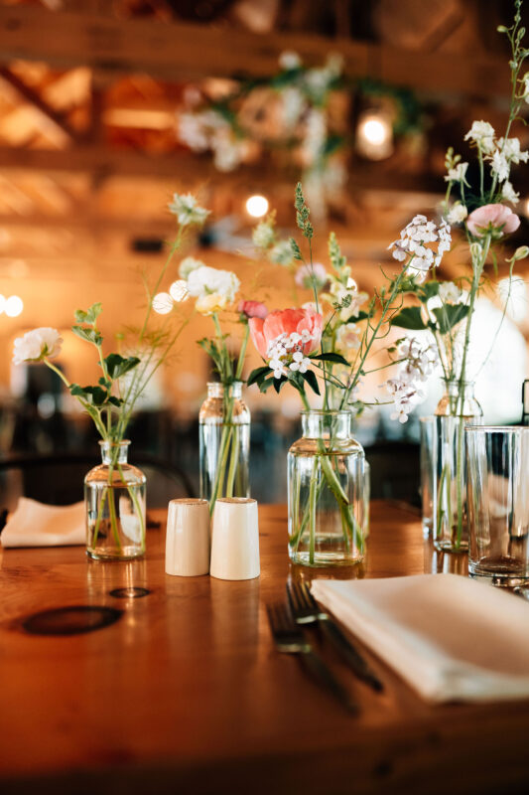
Which would the camera see as farther away: the glass bud vase at [453, 465] or the fork at [330, 630]? Format: JSON
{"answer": "glass bud vase"}
Tell me the distance between the camera and the white blossom cluster at [411, 376]. (in metres) Format: JSON
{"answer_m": 0.923}
depth of the spot at [513, 532]
(in metres) Format: JSON
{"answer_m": 0.888}
Depth to the spot at [195, 572], please. (in metres) Format: JSON
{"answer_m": 0.938}
Measure the straight-line distance from the white blossom cluster at [411, 376] to the glass bud vase at [453, 465]. (in metres) Format: JSON
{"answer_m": 0.138}
Work out how far the fork at [330, 630] is from the white ceramic salt shaker at [235, 540]. (in metres) Format: JSON
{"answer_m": 0.174}
